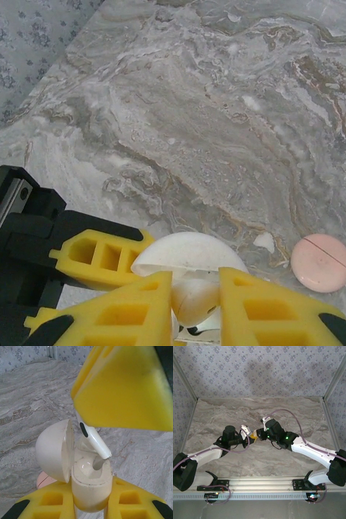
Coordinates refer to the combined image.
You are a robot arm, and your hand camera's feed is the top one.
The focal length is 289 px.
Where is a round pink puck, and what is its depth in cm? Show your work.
Location: (321, 262)
Opposite edges: (321, 234), (321, 292)
Span in the image = 292 - 234 = 58 px
Actual span ≈ 4.9 cm
Distance = focal length × actual span / span in the image = 289 × 4.9 / 58 = 24.4 cm
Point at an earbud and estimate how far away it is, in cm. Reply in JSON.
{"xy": [193, 300], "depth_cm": 9.1}
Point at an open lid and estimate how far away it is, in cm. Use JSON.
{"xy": [188, 256], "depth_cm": 10.6}
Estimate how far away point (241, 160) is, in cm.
33.8
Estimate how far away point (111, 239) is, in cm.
13.0
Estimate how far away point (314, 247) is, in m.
0.251
